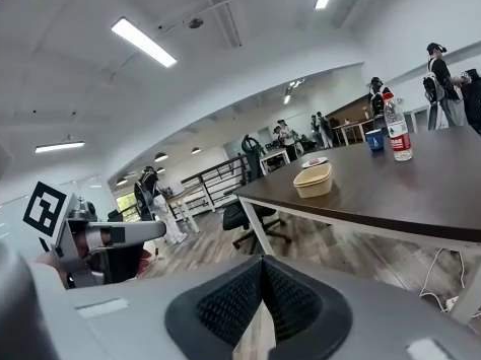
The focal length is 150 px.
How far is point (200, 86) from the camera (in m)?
2.86
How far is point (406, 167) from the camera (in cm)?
35.4
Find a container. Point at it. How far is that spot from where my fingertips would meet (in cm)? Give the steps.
Where the fingertips would meet: pixel (254, 247), depth ~ 10.7 cm
Container: pixel (315, 183), depth ~ 43.8 cm
Ahead = object depth - fingertip depth = 43.8 - 10.7 = 33.1 cm
Right of the fingertips ~ 15.7 cm
Down from the fingertips ~ -3.1 cm
Straight-line distance = sqrt(ahead**2 + right**2 + down**2) = sqrt(33.1**2 + 15.7**2 + (-3.1)**2) = 36.8 cm
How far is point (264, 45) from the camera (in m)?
2.75
